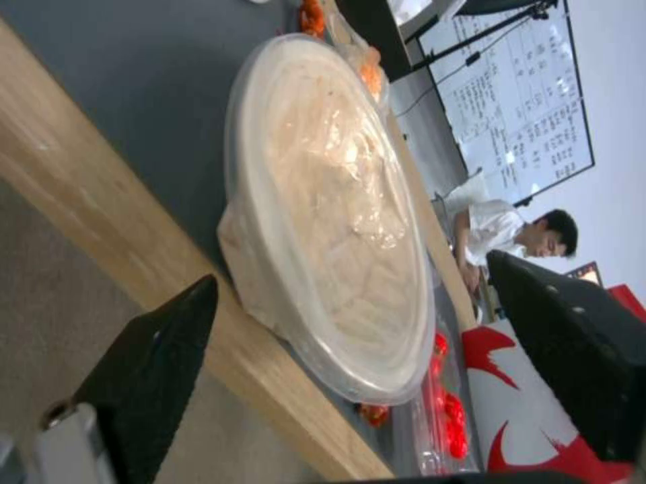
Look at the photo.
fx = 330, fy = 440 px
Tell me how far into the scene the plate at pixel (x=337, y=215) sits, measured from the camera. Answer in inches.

8.3 inches

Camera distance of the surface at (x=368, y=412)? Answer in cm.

24.3 centimeters

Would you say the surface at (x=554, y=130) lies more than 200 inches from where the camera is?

no

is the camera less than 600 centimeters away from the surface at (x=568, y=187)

yes

